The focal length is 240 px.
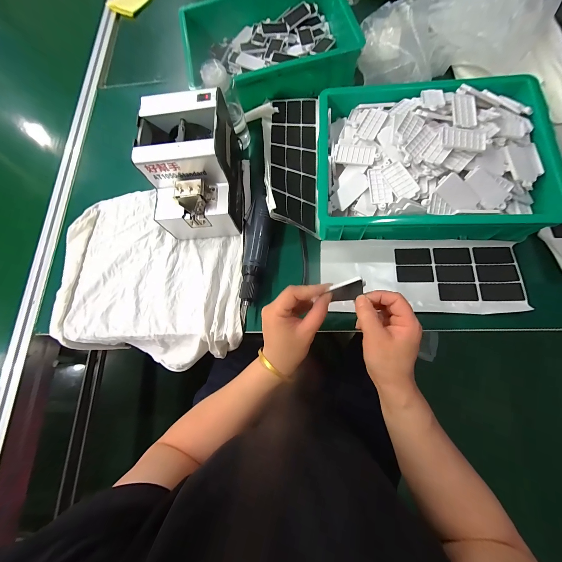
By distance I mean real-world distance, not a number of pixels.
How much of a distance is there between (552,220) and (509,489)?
107.6 cm

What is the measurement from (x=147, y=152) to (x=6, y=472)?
562 mm

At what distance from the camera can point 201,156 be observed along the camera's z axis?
0.346 m

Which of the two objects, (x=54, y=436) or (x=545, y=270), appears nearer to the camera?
(x=545, y=270)

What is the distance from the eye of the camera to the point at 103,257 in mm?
461

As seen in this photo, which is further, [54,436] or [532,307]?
[54,436]

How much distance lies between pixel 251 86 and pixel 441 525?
719mm

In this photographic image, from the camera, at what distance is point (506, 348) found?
0.967 metres

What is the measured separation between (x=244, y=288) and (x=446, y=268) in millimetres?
332

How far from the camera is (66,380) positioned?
1134 millimetres

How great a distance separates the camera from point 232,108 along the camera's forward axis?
0.458m

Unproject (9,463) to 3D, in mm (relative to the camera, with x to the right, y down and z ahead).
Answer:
(-448, 301, 401)

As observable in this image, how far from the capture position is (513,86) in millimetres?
395

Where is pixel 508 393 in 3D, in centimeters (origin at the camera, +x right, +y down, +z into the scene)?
(87.9, 43.7, 94.0)

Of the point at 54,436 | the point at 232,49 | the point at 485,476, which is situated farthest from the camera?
the point at 54,436

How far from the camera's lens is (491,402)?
986mm

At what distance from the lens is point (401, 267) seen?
40.8cm

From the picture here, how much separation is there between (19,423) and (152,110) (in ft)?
1.839

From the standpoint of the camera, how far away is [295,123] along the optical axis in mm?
497

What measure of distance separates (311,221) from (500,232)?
0.291m

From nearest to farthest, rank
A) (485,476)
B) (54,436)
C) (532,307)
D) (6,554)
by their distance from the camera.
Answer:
(6,554) → (532,307) → (485,476) → (54,436)

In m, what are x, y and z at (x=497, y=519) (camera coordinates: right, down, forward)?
(0.236, 0.261, 0.265)

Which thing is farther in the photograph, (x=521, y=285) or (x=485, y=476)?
(x=485, y=476)
